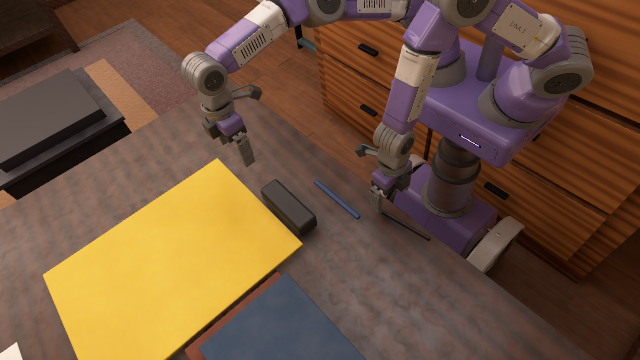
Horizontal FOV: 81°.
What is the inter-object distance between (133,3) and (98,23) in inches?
15.03

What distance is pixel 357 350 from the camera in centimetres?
75.1

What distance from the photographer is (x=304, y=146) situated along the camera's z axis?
1.181 metres

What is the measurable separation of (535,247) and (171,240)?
1.474 meters

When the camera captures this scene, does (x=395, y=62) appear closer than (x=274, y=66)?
Yes

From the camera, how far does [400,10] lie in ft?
2.949

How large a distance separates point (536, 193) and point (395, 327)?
912mm

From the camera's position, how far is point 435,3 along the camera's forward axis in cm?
63.8

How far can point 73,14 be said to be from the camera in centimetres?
355.2

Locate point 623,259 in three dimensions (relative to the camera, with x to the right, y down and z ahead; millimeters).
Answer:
(1298, 340, 1618)

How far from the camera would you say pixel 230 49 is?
2.392 ft

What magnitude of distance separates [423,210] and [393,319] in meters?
0.710

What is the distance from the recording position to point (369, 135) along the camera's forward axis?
213.9cm

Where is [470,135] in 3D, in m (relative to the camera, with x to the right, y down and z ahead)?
(0.382, -0.113, 0.960)

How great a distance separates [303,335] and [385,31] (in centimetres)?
121.0

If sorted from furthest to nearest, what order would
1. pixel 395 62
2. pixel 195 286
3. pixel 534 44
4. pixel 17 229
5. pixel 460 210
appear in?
1. pixel 395 62
2. pixel 460 210
3. pixel 17 229
4. pixel 195 286
5. pixel 534 44

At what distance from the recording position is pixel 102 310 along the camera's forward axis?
91.0 cm

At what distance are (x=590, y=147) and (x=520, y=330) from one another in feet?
2.193

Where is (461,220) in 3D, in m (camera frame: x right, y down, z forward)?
(0.524, 0.150, 1.401)

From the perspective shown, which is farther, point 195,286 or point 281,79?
point 281,79

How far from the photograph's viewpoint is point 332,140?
2.220m

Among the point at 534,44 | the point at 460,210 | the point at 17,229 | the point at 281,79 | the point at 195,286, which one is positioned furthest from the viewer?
the point at 281,79
